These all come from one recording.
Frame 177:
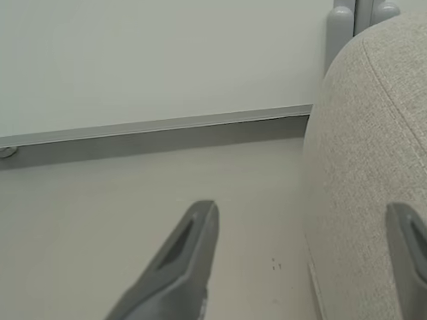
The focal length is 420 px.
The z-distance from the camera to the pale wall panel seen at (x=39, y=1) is 57.7 centimeters.
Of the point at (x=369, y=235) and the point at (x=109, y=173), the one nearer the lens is the point at (x=369, y=235).
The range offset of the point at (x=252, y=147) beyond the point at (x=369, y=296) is 50.9 centimeters.
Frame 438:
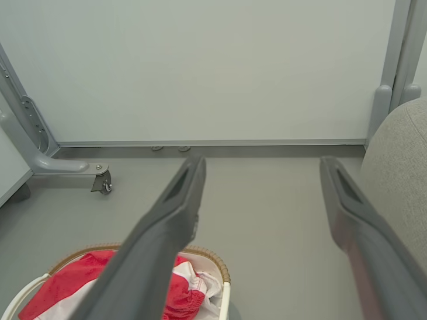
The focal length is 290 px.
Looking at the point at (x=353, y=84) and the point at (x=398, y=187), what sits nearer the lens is the point at (x=398, y=187).
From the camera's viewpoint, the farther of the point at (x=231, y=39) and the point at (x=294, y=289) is the point at (x=231, y=39).
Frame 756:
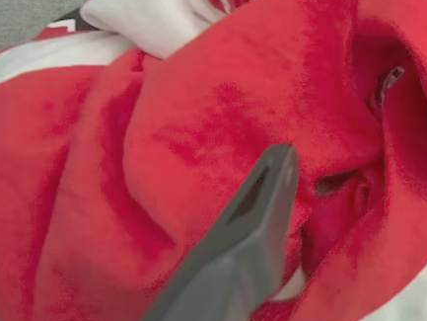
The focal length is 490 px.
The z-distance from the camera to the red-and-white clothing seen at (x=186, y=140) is 12.1 centimeters.
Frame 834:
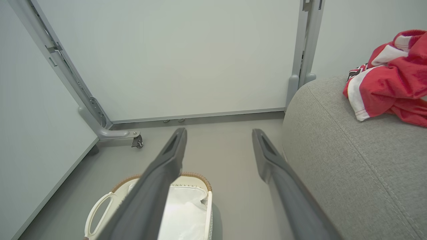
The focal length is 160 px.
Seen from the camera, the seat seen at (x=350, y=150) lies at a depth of 25.1 centimeters.
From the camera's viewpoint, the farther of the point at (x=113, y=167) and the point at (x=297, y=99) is the point at (x=113, y=167).
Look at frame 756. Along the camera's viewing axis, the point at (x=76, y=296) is 12.5 centimeters out.
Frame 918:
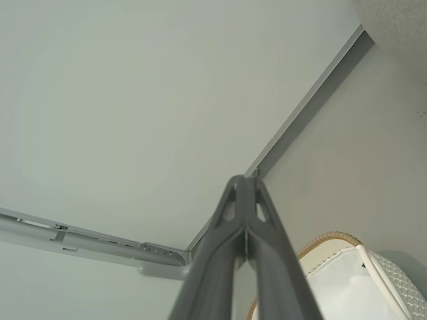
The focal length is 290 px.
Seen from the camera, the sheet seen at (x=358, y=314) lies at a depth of 43.9 centimeters.
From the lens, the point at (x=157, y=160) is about 81.8 centimeters away.
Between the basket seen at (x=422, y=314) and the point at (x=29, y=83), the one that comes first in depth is the basket seen at (x=422, y=314).
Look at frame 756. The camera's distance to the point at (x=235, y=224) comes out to 9.0 centimeters.
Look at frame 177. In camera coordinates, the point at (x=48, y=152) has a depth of 79.2 centimeters.
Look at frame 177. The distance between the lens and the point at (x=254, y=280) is 53.8 centimeters.
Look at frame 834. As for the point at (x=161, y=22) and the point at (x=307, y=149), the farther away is the point at (x=161, y=22).
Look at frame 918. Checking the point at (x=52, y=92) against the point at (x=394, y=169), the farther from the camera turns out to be the point at (x=52, y=92).
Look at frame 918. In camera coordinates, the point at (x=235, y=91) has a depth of 71.8 centimeters.
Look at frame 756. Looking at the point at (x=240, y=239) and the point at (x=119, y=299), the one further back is the point at (x=119, y=299).
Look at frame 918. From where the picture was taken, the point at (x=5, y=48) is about 60.0 centimeters away.
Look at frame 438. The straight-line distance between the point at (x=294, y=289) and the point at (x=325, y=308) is 6.4 centimeters.
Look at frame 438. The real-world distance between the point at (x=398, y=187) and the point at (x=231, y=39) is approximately 48.2 centimeters.
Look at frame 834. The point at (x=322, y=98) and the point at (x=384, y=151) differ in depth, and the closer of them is the point at (x=384, y=151).
